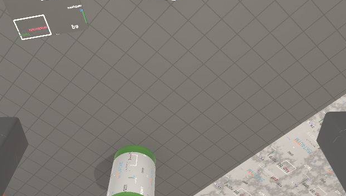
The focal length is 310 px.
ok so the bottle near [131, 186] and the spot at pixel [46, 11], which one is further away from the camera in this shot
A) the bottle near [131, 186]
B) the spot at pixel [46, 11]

A)

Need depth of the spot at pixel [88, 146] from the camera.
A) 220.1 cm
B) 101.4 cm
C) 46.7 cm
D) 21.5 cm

C)

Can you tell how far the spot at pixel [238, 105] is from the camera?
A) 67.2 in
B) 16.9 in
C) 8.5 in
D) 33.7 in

B)

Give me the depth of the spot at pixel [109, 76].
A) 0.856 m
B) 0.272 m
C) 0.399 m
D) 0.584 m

C)

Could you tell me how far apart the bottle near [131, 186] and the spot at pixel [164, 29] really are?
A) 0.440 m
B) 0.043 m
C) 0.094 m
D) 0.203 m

D)

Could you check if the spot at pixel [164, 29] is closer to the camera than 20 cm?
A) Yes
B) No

B)

